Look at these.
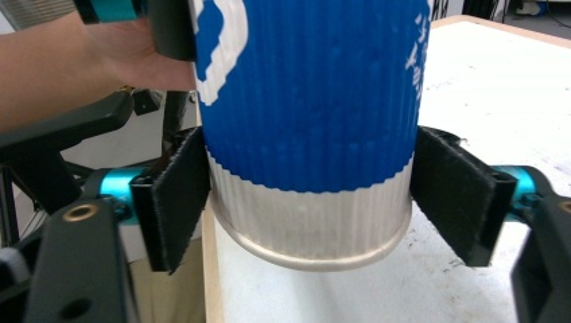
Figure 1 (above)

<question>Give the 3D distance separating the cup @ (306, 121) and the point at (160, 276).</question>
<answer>I get 359 millimetres.</answer>
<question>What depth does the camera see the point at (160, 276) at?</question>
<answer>356 millimetres.</answer>
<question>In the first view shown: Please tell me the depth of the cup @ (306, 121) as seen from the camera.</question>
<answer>Somewhere near 70 millimetres.</answer>
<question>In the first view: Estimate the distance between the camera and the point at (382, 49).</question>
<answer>That's 64 millimetres.</answer>
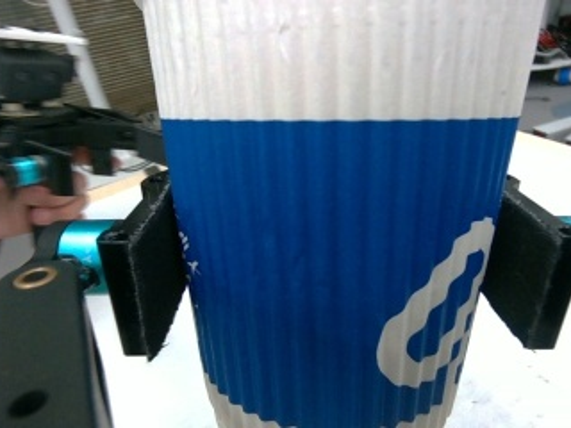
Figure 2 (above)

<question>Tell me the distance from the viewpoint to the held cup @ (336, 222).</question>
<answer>61 millimetres from the camera.</answer>
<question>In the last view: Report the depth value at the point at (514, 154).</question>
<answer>That's 425 millimetres.</answer>
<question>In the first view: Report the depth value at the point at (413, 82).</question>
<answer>74 millimetres, roughly.</answer>
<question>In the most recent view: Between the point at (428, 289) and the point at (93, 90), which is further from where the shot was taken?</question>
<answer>The point at (93, 90), I'd say.</answer>
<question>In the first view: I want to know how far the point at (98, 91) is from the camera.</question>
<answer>Its depth is about 226 millimetres.</answer>
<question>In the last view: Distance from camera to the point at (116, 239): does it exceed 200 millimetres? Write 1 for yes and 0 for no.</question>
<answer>0</answer>
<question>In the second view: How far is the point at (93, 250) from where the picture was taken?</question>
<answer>Its depth is about 82 millimetres.</answer>
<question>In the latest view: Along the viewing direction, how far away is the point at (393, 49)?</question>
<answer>About 50 millimetres.</answer>
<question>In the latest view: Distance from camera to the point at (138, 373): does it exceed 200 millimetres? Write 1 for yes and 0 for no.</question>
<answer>1</answer>
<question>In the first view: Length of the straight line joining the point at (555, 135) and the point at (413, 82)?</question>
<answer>Looks like 302 millimetres.</answer>
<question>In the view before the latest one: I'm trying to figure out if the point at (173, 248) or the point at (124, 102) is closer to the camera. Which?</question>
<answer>The point at (173, 248), I think.</answer>
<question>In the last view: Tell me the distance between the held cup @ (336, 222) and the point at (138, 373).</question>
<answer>It comes to 247 millimetres.</answer>
